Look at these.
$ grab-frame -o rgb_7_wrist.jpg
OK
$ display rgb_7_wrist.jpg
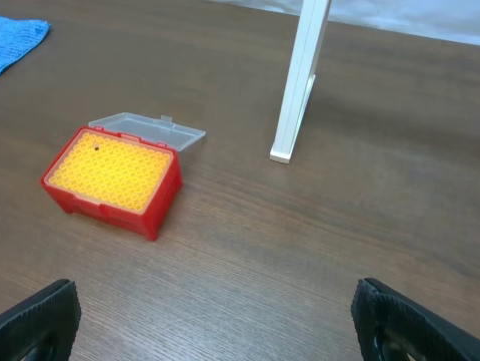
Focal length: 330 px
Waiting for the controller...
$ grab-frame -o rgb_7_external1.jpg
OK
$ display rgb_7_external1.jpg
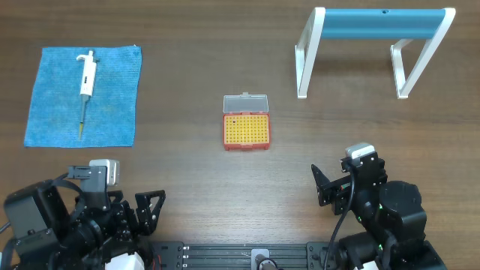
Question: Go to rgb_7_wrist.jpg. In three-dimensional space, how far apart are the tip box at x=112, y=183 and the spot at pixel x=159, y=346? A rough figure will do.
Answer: ~6 inches

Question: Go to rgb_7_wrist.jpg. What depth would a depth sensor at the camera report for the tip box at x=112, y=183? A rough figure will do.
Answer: The camera is 12 inches from the tip box at x=112, y=183.

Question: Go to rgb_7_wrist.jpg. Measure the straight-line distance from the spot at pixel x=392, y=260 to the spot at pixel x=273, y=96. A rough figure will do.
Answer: Estimated: 10 inches.

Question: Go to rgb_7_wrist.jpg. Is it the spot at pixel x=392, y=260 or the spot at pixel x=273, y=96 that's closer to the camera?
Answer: The spot at pixel x=392, y=260.

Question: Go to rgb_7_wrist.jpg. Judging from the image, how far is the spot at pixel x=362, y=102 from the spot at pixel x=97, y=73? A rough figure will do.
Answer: The distance is about 16 inches.

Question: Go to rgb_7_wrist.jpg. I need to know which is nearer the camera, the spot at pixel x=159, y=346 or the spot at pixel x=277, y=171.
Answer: The spot at pixel x=159, y=346, I think.

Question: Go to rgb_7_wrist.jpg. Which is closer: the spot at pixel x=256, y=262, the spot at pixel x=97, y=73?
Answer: the spot at pixel x=256, y=262

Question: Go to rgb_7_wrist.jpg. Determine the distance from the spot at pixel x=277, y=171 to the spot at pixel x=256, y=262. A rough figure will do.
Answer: I get 5 inches.

